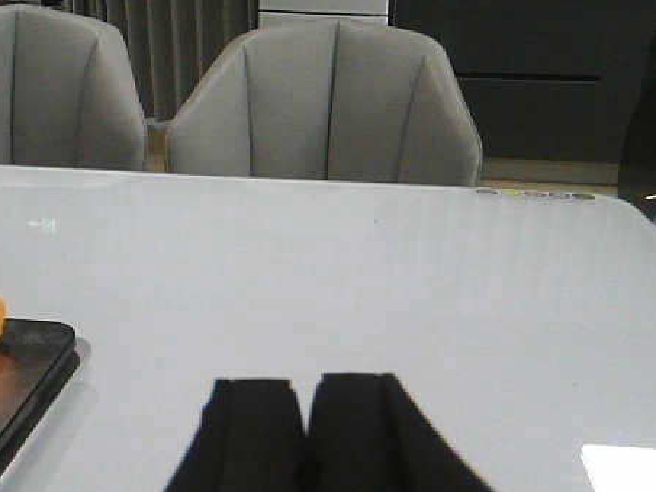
**Question:** Depth to the surface at 160,405, please.
**Answer:** 45.1 centimeters

**Question:** Compute the norm of the vector from the surface at 67,28 to the surface at 235,475.
**Answer:** 119.0 centimeters

**Question:** Compute the norm of the vector from the surface at 160,405 to the surface at 12,396.
**Answer:** 9.4 centimeters

